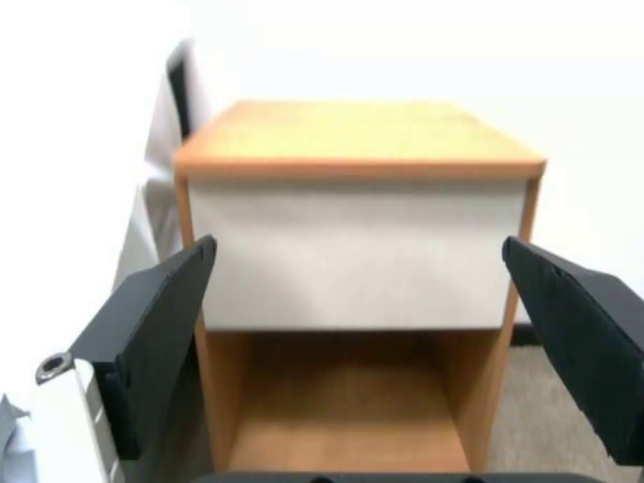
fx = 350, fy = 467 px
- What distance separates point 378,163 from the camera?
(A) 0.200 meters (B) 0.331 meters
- B
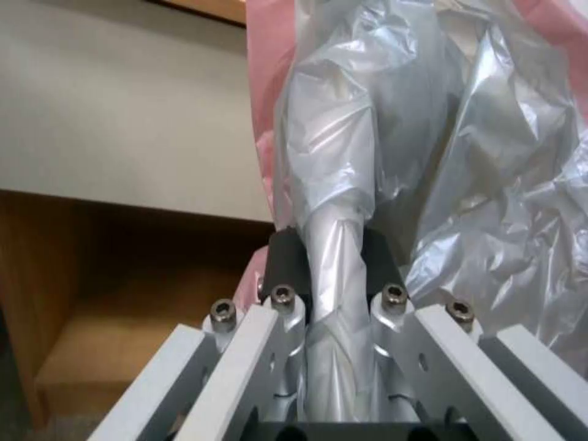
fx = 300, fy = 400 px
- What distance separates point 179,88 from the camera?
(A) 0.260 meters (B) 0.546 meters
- A
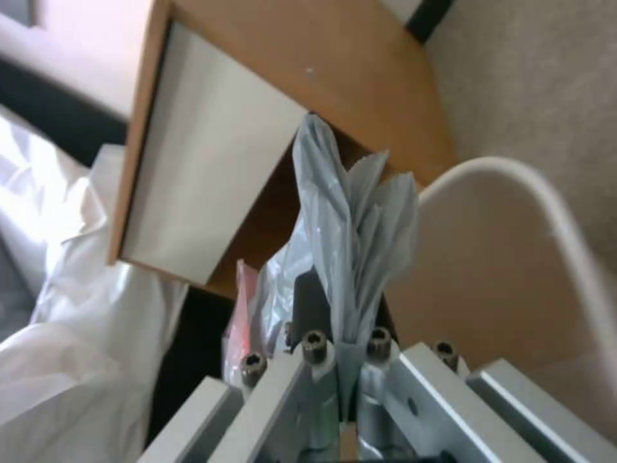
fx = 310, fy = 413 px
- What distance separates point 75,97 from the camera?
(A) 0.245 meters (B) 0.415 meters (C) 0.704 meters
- C
